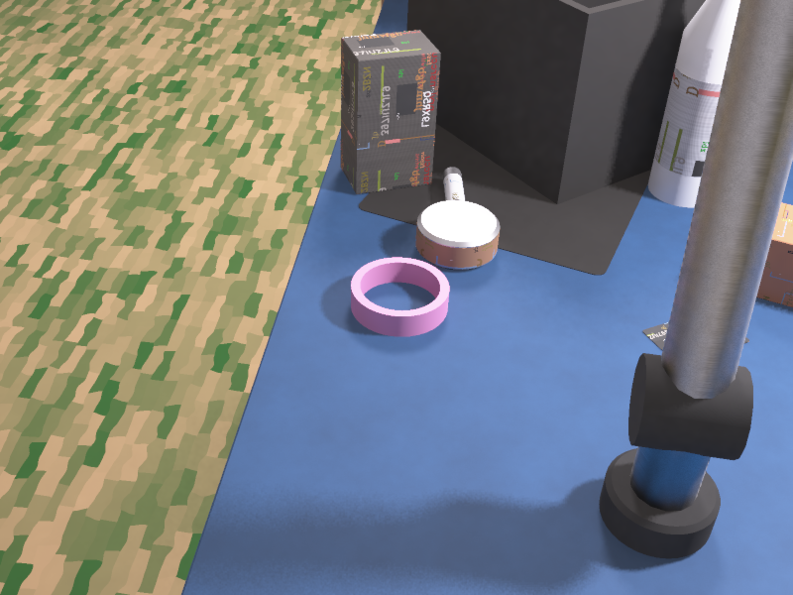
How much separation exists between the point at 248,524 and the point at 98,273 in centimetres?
142.1

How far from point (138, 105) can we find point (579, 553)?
2.223m

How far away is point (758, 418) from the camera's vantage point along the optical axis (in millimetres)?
813

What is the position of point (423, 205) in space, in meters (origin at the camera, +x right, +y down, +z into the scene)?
(0.030, -0.102, 1.061)

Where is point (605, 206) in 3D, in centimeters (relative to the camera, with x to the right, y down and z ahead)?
(23.5, -10.2, 107.5)

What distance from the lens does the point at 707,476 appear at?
2.335 feet

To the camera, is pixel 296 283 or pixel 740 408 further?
pixel 296 283

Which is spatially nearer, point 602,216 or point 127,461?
point 602,216

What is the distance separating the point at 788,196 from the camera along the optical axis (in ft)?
3.642

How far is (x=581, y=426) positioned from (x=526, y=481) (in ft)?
0.265

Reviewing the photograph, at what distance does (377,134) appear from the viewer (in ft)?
3.396

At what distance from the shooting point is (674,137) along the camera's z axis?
1.045 meters

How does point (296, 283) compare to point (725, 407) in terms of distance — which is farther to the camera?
point (296, 283)

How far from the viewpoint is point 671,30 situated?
1029 millimetres

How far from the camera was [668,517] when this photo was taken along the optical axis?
0.679 m

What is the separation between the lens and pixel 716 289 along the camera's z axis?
59.1 cm

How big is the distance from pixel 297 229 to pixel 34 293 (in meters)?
0.579
